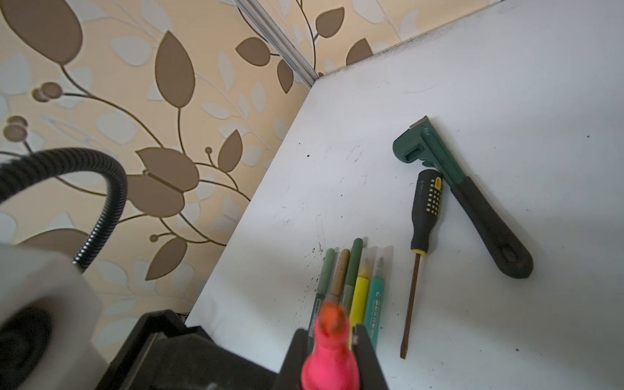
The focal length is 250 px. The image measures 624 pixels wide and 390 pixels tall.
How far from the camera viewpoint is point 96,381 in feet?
0.339

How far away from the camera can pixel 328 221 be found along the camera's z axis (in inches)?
15.88

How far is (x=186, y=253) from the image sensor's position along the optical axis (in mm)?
645

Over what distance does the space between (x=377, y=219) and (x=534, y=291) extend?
0.581ft

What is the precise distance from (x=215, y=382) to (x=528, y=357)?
0.218m

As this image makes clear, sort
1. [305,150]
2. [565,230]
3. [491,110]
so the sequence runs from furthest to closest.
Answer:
[305,150]
[491,110]
[565,230]

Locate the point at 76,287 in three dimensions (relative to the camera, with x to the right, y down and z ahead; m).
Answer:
(-0.056, 0.021, 0.064)

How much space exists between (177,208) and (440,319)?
1.967 feet

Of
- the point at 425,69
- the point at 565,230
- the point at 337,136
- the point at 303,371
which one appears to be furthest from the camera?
the point at 337,136

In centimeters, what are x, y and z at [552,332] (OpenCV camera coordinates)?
(17.8, 9.5, 17.2)

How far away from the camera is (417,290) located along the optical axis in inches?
10.06

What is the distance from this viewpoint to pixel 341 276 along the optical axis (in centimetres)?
32.3

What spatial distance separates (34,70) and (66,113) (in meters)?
0.072

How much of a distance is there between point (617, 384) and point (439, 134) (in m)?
0.268

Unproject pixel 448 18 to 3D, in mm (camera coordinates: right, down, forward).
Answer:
(252, -303, 447)

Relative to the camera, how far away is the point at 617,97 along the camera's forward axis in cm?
21.0

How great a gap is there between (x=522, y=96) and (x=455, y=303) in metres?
0.235

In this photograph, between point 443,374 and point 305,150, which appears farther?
point 305,150

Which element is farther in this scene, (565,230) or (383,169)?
(383,169)

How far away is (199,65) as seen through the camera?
62.5 centimetres

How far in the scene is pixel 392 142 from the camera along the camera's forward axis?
0.390 metres

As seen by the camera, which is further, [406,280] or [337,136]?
[337,136]

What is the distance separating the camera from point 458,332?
0.213 m
